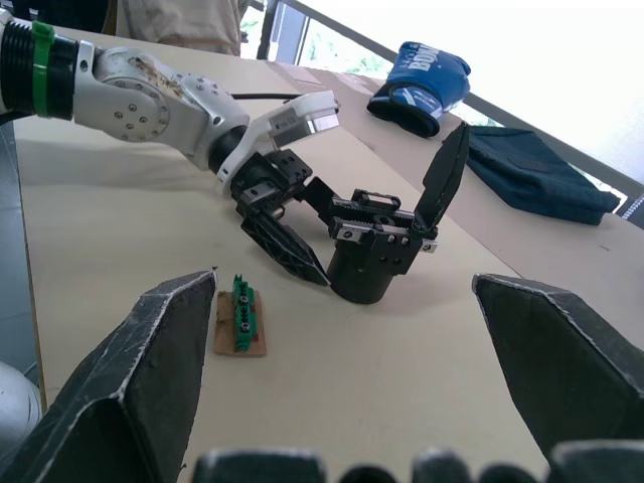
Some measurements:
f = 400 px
the camera and the spot at (174, 107) less than 7 in apart? (yes/no)
Answer:
no
Now find how far the spot at (51, 247) is from the spot at (240, 242). In inches, please.
Answer:
5.0
Which sits closer to the camera, the spot at (546, 151) or the spot at (240, 242), in this frame?
Answer:
spot at (240, 242)
From the camera's point of view, is the spot at (51, 247) or the spot at (498, 287) farther away?
Answer:
spot at (51, 247)
From this vantage point, how far off is the spot at (275, 133)? In inches, please.
Answer:
11.5
How far apart are the spot at (275, 133) and the spot at (136, 389) in real space, point to point? In inches, please.
Answer:
10.0
Depth of the spot at (136, 389) from the viewer? In inches, please.
Answer:
2.4
How far off is the spot at (174, 107) from the spot at (498, 287)? In inches, please.
Answer:
11.2
